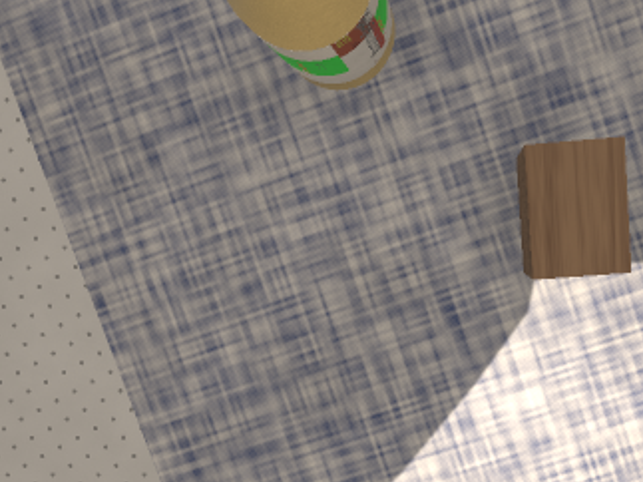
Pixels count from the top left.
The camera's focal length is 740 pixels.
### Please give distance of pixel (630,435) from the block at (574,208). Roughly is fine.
12 centimeters

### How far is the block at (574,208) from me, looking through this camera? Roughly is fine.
28 centimeters

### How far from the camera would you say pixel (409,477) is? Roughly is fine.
35 centimeters

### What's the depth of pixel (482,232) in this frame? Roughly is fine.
34 centimeters

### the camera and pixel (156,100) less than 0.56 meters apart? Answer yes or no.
yes

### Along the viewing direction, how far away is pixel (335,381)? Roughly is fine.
36 centimeters

